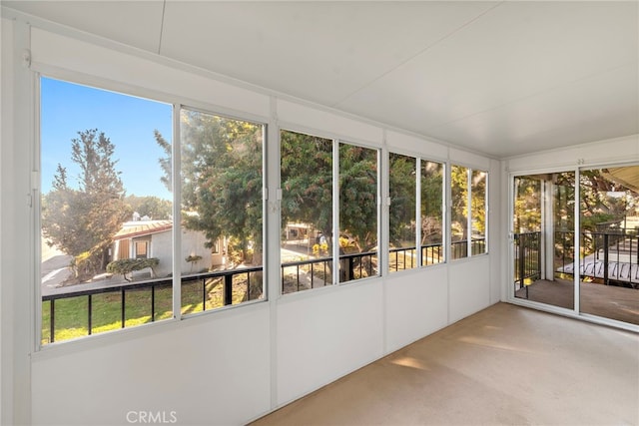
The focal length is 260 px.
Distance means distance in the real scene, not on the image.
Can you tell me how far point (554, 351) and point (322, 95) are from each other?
3.45 m

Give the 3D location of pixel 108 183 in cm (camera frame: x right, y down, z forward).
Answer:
(-116, -16, 141)

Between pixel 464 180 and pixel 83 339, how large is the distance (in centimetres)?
421

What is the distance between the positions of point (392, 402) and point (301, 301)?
3.41ft

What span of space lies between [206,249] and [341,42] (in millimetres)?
1489

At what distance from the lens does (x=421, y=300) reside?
3000 mm

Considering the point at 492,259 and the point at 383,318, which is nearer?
the point at 383,318

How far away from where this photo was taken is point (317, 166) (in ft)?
7.38

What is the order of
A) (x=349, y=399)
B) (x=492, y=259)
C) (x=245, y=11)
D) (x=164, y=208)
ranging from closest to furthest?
(x=245, y=11) < (x=164, y=208) < (x=349, y=399) < (x=492, y=259)

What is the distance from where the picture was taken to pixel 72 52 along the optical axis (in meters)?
1.29

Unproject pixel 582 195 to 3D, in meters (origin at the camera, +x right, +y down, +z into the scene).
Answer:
(3.64, -0.25, 3.56)

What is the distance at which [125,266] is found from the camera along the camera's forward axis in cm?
147

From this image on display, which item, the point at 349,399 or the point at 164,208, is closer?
the point at 164,208

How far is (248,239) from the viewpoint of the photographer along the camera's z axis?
1.89 m

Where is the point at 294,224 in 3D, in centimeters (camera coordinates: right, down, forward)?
(-21, 10, 210)

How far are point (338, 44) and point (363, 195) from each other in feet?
4.70

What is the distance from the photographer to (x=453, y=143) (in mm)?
3396

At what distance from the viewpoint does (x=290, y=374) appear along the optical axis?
1.97 metres

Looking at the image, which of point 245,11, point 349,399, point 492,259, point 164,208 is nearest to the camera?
point 245,11

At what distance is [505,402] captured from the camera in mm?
1978

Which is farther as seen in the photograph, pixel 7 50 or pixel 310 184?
pixel 310 184

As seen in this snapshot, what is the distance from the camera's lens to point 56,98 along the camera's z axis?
1.28 m

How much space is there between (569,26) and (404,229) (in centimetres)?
200
